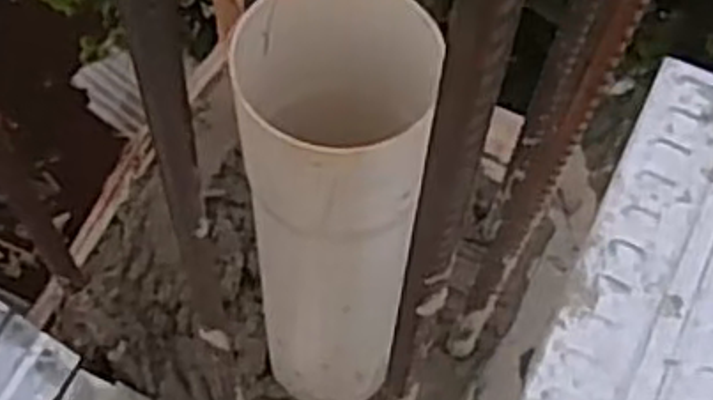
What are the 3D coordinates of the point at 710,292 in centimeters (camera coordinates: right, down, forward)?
(22.0, 5.8, 69.2)

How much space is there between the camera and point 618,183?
715 millimetres

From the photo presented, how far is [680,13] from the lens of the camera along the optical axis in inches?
55.06

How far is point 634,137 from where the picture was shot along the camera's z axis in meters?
0.73

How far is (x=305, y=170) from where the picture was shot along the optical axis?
40.0 centimetres

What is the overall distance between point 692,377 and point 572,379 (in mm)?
74

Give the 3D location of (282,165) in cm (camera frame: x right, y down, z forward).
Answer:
(-2.8, -1.3, 40.9)

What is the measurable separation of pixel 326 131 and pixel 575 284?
0.977 feet

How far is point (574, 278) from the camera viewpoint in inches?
27.24

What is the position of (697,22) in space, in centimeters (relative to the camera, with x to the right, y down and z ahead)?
(43.3, -22.6, 140.3)

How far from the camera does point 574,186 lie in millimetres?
774

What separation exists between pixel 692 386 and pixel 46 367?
0.38 m

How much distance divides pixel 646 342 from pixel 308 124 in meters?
0.33

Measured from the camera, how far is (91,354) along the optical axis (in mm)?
676

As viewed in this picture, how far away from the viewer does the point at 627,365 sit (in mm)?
667

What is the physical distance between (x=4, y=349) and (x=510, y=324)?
0.31 m

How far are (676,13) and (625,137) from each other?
0.72 m

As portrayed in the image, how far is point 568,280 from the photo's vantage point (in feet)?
2.28
